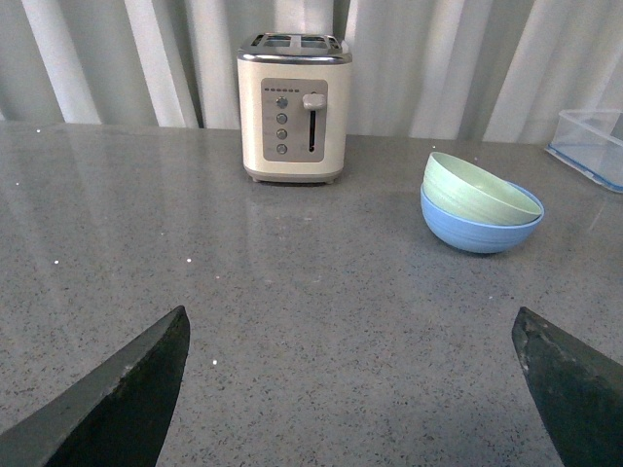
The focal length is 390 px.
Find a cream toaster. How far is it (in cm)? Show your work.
Location: (293, 75)
Edge pixels: (240, 107), (348, 107)
Size in pixels = 348 - 240 = 108 px
True size: about 14.3 cm
Depth = focal length * true size / size in pixels = 390 * 14.3 / 108 = 51.6 cm
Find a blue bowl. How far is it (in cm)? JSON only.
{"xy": [468, 235], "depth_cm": 41.2}
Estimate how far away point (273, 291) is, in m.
0.380
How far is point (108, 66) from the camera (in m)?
0.740
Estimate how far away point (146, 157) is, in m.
0.659
